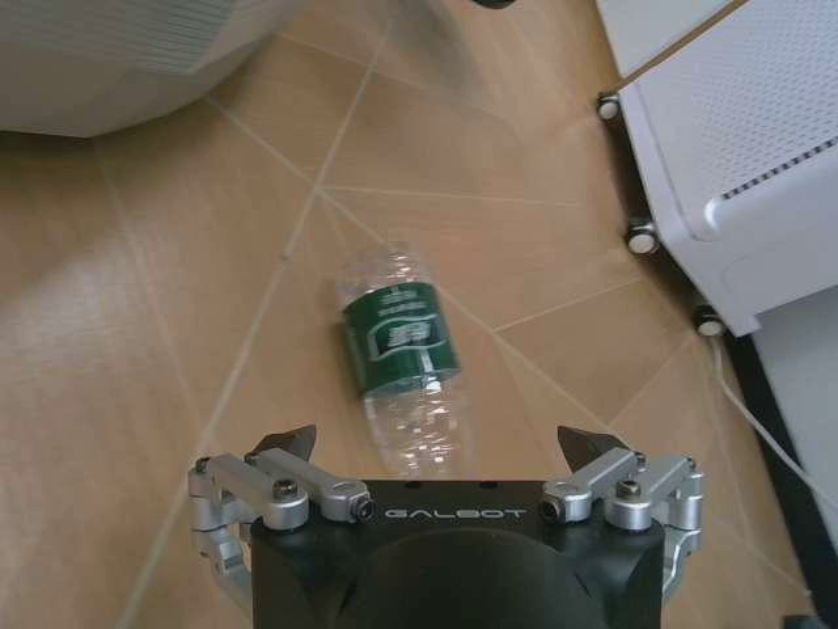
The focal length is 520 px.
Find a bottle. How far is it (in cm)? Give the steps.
Pixel: (400, 361)
Endpoints: (356, 377), (455, 353)
Size in pixels = √((455 − 356)² + (377 − 353)²) = 102 px
Physical size ≈ 6.1 cm
Distance = focal length × physical size / size in pixels = 520 × 6.1 / 102 = 31.1 cm
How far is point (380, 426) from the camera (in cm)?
30.6
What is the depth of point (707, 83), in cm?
100.0
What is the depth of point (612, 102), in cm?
121.4
